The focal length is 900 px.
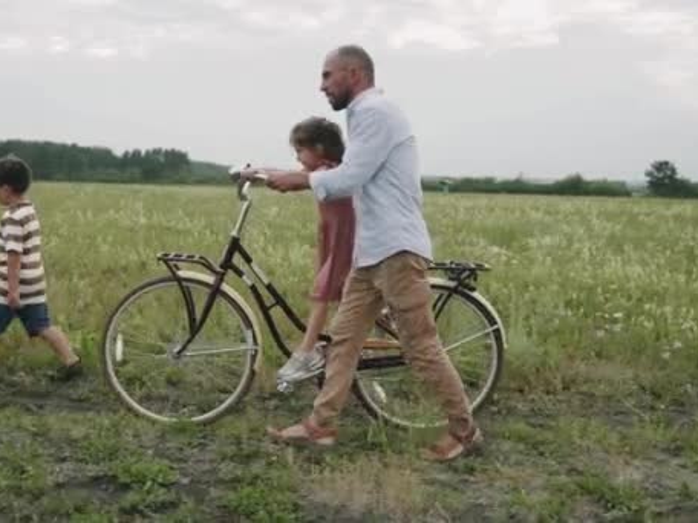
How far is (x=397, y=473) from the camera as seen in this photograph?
17.3 feet

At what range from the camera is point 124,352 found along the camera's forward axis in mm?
6527

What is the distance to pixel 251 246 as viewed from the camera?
44.8 ft

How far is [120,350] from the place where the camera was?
6.35 m

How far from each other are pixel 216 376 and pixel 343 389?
1489 mm

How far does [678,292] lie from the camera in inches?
417

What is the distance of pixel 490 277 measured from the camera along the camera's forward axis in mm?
11202

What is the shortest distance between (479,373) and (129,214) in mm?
14652

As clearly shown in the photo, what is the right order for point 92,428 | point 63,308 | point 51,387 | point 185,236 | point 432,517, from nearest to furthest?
point 432,517 < point 92,428 < point 51,387 < point 63,308 < point 185,236

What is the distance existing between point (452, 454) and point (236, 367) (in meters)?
1.80

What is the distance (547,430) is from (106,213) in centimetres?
1574

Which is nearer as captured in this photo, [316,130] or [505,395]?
[316,130]

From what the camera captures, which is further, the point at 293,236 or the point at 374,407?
the point at 293,236

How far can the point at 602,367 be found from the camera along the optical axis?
308 inches

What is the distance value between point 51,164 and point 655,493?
59.8 meters

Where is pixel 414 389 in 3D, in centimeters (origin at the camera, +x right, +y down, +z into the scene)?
(50, 99, 703)

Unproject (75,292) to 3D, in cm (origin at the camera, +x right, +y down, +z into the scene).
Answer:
(-300, 34, 982)

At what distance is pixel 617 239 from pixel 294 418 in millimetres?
12728

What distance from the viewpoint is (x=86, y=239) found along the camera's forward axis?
14138mm

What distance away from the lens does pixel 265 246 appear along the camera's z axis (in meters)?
13.4

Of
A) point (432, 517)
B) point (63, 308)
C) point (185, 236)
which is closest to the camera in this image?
point (432, 517)

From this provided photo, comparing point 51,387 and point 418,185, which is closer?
point 418,185

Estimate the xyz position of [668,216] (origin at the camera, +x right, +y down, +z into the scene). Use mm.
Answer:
(9194, -1303, 26426)
